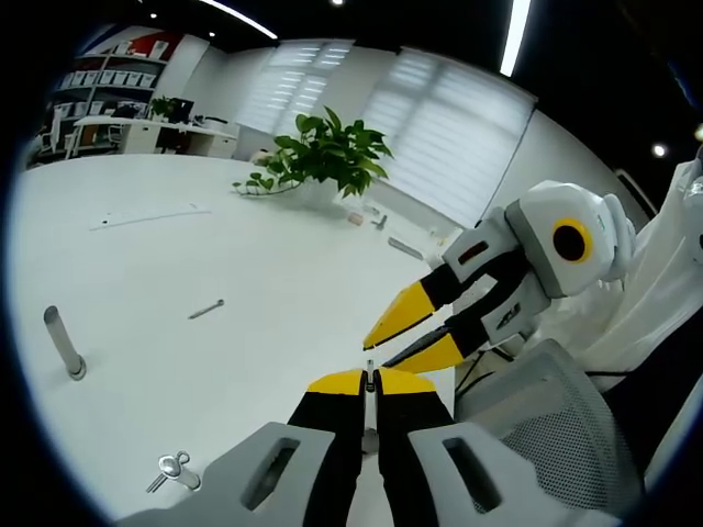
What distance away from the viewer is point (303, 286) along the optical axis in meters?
0.36

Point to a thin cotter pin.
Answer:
(169, 468)

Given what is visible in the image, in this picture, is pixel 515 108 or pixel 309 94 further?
pixel 309 94

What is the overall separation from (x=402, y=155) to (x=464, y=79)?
1209 millimetres

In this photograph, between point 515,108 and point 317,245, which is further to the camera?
point 515,108

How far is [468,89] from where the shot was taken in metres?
1.74

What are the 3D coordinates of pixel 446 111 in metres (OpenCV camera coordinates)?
(0.839, -1.617, 1.891)

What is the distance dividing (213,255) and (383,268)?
41.0cm

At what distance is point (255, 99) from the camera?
8.604ft

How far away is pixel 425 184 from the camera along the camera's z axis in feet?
7.03

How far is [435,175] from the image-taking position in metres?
2.09

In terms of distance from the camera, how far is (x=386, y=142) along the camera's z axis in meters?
2.17

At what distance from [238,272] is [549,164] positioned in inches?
106.93

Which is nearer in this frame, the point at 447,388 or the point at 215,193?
the point at 447,388

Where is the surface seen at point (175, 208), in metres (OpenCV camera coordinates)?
(-0.391, -0.123, 0.345)

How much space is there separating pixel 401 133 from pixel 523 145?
4.289ft

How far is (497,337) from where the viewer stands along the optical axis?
0.13 metres

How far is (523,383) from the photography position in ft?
0.70
